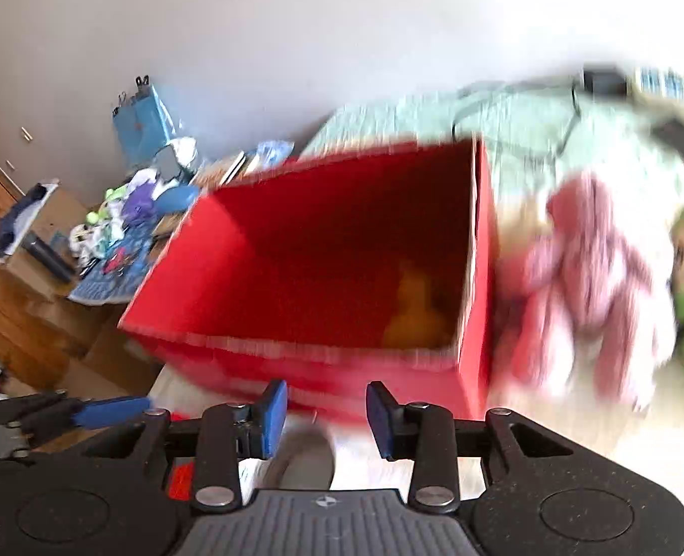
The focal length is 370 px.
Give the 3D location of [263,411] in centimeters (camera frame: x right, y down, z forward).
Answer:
(-2.2, 3.7, 9.7)

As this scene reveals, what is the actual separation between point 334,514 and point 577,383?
234 millimetres

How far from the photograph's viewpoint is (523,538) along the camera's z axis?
4.0cm

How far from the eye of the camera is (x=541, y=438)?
7.1 cm

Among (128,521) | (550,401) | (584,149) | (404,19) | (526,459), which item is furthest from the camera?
(404,19)

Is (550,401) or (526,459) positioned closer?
(526,459)

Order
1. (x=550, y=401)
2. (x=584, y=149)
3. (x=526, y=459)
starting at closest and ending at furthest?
1. (x=526, y=459)
2. (x=550, y=401)
3. (x=584, y=149)

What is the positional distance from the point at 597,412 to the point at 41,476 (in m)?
0.280

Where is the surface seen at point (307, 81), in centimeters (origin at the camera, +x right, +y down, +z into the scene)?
(-6.9, -42.2, 70.7)

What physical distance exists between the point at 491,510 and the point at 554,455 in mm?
29

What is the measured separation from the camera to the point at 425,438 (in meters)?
0.075

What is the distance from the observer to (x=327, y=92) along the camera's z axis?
28.03 inches

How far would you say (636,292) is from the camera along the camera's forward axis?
0.162m

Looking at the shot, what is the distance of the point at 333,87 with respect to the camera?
27.62 inches

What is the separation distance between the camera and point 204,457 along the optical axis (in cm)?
6.4

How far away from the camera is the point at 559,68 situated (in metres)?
0.504

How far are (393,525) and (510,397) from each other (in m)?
0.214

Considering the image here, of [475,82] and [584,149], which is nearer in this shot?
[584,149]

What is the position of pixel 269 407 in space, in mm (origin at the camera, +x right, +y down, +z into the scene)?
(-21, 38, 101)

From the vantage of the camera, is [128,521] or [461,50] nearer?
[128,521]

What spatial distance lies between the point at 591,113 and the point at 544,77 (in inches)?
5.73

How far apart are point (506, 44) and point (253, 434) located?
71.0 cm

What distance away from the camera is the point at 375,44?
1.992ft
